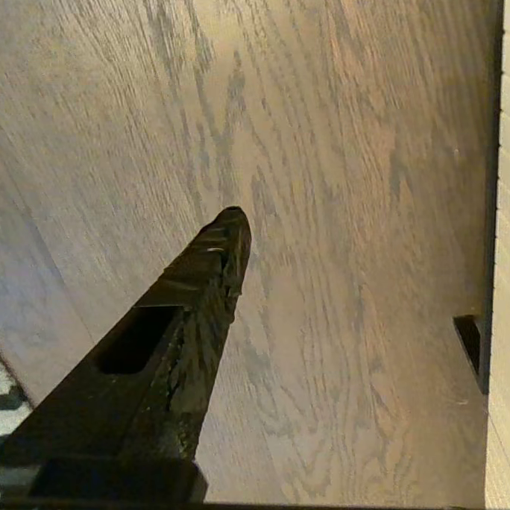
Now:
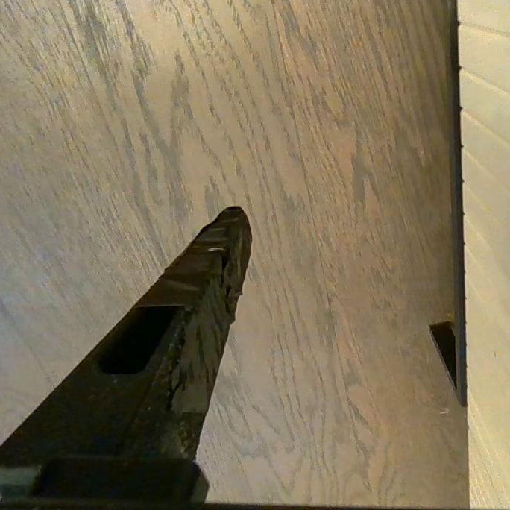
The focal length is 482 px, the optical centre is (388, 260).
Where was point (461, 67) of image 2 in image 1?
[503, 72]
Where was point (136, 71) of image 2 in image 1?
[198, 65]
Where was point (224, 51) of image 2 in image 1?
[279, 49]
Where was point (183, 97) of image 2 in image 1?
[238, 90]
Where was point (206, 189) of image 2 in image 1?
[254, 177]
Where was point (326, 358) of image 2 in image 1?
[353, 344]
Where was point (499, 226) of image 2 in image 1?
out of view
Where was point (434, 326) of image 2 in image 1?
[458, 319]
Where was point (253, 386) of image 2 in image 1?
[282, 367]
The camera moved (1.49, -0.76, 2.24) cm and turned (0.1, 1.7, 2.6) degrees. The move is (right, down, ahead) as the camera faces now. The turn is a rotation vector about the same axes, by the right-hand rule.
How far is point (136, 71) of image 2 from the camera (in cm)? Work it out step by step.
In image 1: (198, 65)
Lens distortion: small
Corrected for the turn = (198, 65) rotated by (-0.1, -1.7, -2.6) degrees = (173, 73)
Disparity in x = 173 - 136 = 37 px
Pixels from centre = 173 - 388 = -215 px
Depth = (focal length × move right - pixels from centre × move ahead) / disparity = (482 × 1.49 - (-215) × 2.24) / 37 = (718.18 - (-481.6)) / 37 = 1199.78 / 37 = 32.4 cm
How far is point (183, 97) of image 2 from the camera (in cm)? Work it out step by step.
In image 1: (238, 90)
Lens distortion: small
Corrected for the turn = (238, 90) rotated by (-0.1, -1.7, -2.6) degrees = (215, 97)
Disparity in x = 215 - 183 = 32 px
Pixels from centre = 215 - 388 = -173 px
Depth = (focal length × move right - pixels from centre × move ahead) / disparity = (482 × 1.49 - (-173) × 2.24) / 32 = (718.18 - (-387.52)) / 32 = 1105.7 / 32 = 34.6 cm
